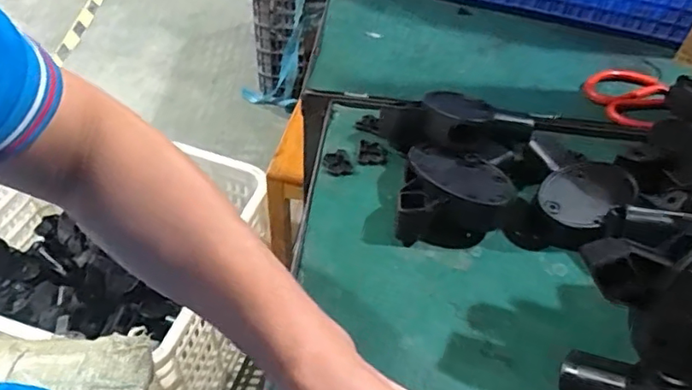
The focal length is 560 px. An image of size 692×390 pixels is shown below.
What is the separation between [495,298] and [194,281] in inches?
9.70

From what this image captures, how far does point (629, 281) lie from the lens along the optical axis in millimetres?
321

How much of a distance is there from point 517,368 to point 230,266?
23.0 centimetres

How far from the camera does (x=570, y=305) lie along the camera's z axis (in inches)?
17.07

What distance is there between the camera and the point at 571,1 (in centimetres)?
67.3

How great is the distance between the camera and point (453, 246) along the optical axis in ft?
1.545

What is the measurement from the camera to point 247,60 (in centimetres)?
182.1

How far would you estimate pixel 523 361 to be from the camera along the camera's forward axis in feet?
1.312

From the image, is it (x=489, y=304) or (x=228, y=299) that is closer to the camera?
(x=228, y=299)

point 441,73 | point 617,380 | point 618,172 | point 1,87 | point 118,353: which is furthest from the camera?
point 441,73

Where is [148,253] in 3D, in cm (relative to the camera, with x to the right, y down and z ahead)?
(-10.8, 3.2, 30.6)

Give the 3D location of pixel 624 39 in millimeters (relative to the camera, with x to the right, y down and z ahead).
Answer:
(334, -186, 670)

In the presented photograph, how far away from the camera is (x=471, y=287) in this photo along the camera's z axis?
44.4cm

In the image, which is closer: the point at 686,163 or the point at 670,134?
the point at 686,163

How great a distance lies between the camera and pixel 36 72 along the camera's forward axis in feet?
0.883

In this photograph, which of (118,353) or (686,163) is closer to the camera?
(686,163)

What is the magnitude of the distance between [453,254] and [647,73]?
13.51 inches

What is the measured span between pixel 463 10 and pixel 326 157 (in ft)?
1.093

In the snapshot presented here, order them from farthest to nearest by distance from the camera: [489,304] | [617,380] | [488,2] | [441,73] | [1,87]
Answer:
[488,2] → [441,73] → [489,304] → [617,380] → [1,87]

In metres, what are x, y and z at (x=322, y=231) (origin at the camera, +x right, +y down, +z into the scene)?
(-0.020, 0.031, 0.473)

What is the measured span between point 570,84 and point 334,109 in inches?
10.49

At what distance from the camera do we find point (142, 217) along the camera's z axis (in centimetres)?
30.3

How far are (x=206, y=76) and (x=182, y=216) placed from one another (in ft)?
4.986
